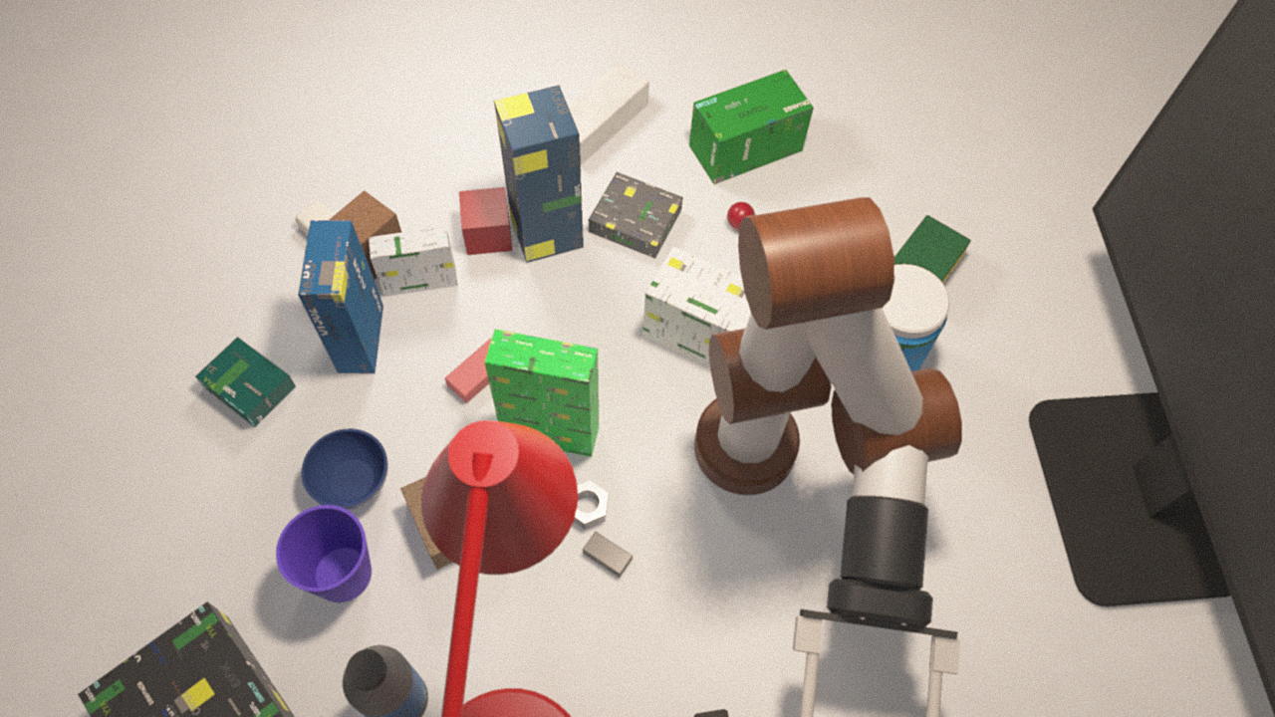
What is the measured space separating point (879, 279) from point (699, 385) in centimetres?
41.9

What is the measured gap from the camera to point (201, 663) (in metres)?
0.883

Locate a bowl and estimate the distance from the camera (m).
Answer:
(345, 468), 1.029 m

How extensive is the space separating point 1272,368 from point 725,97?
62.5 centimetres

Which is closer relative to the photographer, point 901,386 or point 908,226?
point 901,386

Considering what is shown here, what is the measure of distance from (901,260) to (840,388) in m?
0.370

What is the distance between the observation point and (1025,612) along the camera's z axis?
3.223ft

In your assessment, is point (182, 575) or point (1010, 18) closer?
point (182, 575)

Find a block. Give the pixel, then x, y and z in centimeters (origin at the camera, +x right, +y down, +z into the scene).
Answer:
[607, 554], at (-2.9, 18.9, 98.5)

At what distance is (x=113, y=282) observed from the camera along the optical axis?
112.9 centimetres

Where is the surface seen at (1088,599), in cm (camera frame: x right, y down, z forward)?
(43.6, 23.4, 98.6)

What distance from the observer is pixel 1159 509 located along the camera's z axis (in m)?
1.001

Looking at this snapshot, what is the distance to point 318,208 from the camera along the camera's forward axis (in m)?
1.154

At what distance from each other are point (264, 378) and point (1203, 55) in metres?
0.929

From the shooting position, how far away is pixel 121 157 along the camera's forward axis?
121.0cm

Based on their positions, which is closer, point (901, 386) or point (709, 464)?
point (901, 386)

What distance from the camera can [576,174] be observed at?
1.046 m

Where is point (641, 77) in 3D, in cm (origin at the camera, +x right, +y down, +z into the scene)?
(0.5, -34.1, 123.5)

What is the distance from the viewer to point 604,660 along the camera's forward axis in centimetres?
95.1
